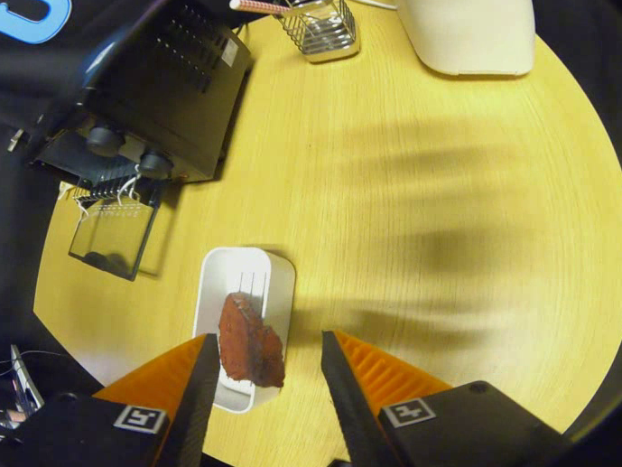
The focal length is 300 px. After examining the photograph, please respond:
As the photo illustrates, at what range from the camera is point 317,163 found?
0.293 meters

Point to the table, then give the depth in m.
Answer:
[446,226], 0.224 m

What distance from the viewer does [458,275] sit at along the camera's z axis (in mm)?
210

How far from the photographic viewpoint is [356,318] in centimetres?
23.6

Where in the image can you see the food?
(249, 340)

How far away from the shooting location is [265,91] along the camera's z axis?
1.173ft

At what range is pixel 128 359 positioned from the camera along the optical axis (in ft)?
1.116

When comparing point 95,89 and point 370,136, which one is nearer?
point 95,89

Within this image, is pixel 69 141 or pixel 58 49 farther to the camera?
pixel 58 49

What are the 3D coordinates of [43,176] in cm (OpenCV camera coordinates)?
(-110.5, -26.3, 83.9)

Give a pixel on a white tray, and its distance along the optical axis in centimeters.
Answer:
(246, 271), 26.9 centimeters

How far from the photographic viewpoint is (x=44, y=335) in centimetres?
82.6

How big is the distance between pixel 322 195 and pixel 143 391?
0.239 m

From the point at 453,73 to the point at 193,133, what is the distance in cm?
28.5

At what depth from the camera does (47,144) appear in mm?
223

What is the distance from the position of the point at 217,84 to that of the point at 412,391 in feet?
1.240

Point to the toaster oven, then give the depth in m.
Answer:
[148,94], 0.218 m

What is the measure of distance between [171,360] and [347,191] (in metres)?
0.218

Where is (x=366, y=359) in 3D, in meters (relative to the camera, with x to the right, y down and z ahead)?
(0.026, 0.062, 0.116)

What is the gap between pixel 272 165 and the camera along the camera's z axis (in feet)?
1.041

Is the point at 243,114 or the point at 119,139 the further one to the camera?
the point at 243,114
